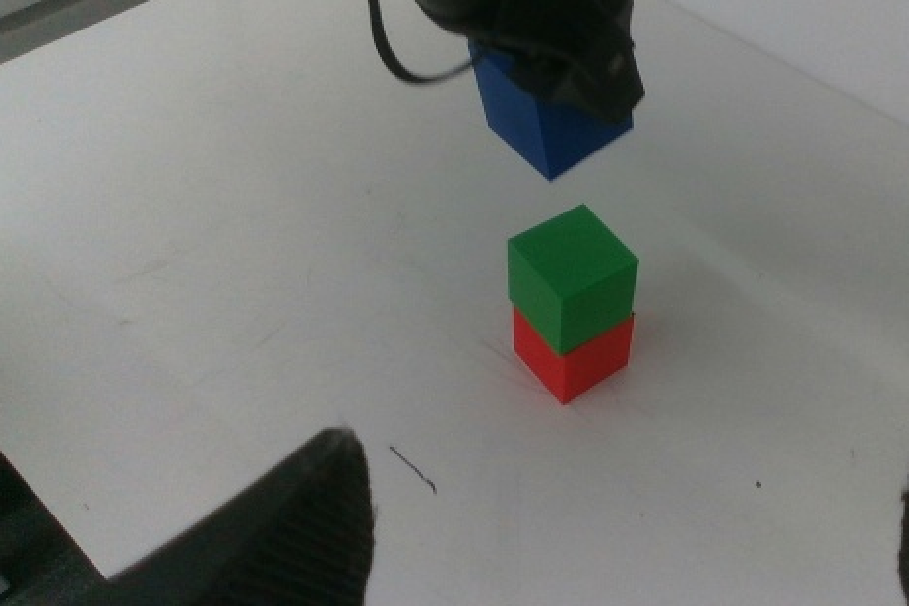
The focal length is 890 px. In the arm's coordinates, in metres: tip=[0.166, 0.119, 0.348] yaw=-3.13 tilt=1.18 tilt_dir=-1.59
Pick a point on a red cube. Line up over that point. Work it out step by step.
Red cube: pixel (569, 357)
Where the gripper would land: below the image
Offset right in the image ≈ 0.000 m
Offset up in the image ≈ 0.253 m
Image right, in the arm's axes = (cos(yaw), sin(yaw)) = (cos(-3.13), sin(-3.13)) = (-1.000, -0.012)
Image up, in the arm's axes = (-sin(yaw), cos(yaw)) = (0.012, -1.000)
Move = offset right × image right + offset up × image up = 0.000 × (-1.000, -0.012) + 0.253 × (0.012, -1.000) = (0.003, -0.253) m
Goal = tip + move = (0.166, 0.119) + (0.003, -0.253) = (0.169, -0.134) m
Distance to move = √(0.003² + (-0.253)²) = 0.253 m
Lined up to begin with (within 0.02 m)? 0.253 ≥ 0.02, so no
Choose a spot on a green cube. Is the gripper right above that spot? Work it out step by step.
Green cube: pixel (573, 268)
Where the gripper would land: below the image
Offset right in the image ≈ -0.001 m
Offset up in the image ≈ 0.264 m
Image right, in the arm's axes = (cos(yaw), sin(yaw)) = (cos(-3.13), sin(-3.13)) = (-1.000, -0.012)
Image up, in the arm's axes = (-sin(yaw), cos(yaw)) = (0.012, -1.000)
Move = offset right × image right + offset up × image up = -0.001 × (-1.000, -0.012) + 0.264 × (0.012, -1.000) = (0.004, -0.264) m
Goal = tip + move = (0.166, 0.119) + (0.004, -0.264) = (0.170, -0.145) m
Distance to move = √(0.004² + (-0.264)²) = 0.264 m
Lined up (within 0.02 m)? 0.264 ≥ 0.02, so no
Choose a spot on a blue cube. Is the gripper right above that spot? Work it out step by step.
Blue cube: pixel (542, 117)
Where the gripper would land: below the image
Offset right in the image ≈ -0.019 m
Offset up in the image ≈ 0.236 m
Image right, in the arm's axes = (cos(yaw), sin(yaw)) = (cos(-3.13), sin(-3.13)) = (-1.000, -0.012)
Image up, in the arm's axes = (-sin(yaw), cos(yaw)) = (0.012, -1.000)
Move = offset right × image right + offset up × image up = -0.019 × (-1.000, -0.012) + 0.236 × (0.012, -1.000) = (0.022, -0.236) m
Goal = tip + move = (0.166, 0.119) + (0.022, -0.236) = (0.188, -0.117) m
Distance to move = √(0.022² + (-0.236)²) = 0.237 m
Lined up (within 0.02 m)? 0.237 ≥ 0.02, so no
